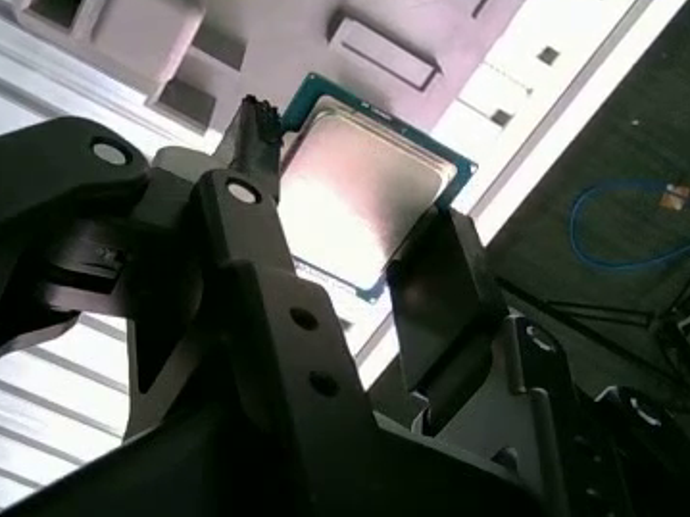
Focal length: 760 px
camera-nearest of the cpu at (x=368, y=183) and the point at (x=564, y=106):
The cpu at (x=368, y=183)
